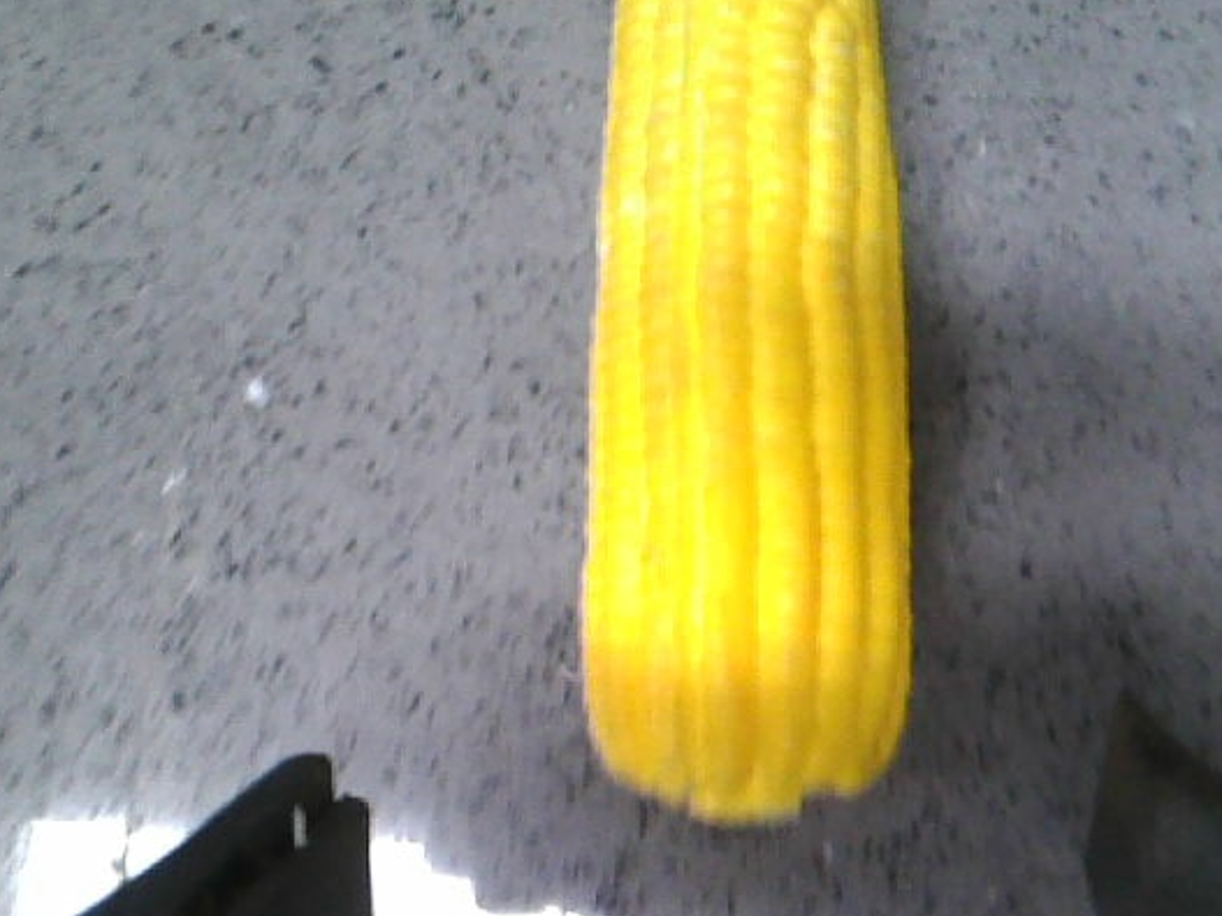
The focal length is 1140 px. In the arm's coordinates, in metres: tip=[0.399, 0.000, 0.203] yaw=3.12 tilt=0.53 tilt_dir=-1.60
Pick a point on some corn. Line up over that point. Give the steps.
Corn: at (747, 532)
Where the gripper would land: (728, 798)
Offset right in the image ≈ 0.003 m
Offset up in the image ≈ 0.037 m
Image right, in the arm's axes = (cos(yaw), sin(yaw)) = (cos(3.12), sin(3.12)) = (-1.000, 0.022)
Image up, in the arm's axes = (-sin(yaw), cos(yaw)) = (-0.022, -1.000)
Move = offset right * image right + offset up * image up = 0.003 * (-1.000, 0.022) + 0.037 * (-0.022, -1.000) = (-0.004, -0.037) m
Goal = tip + move = (0.399, 0.000) + (-0.004, -0.037) = (0.395, -0.037) m
Length of the move = sqrt((-0.004)^2 + (-0.037)^2) = 0.037 m
Lined up before the move (within 0.02 m)? 0.037 >= 0.02, so no
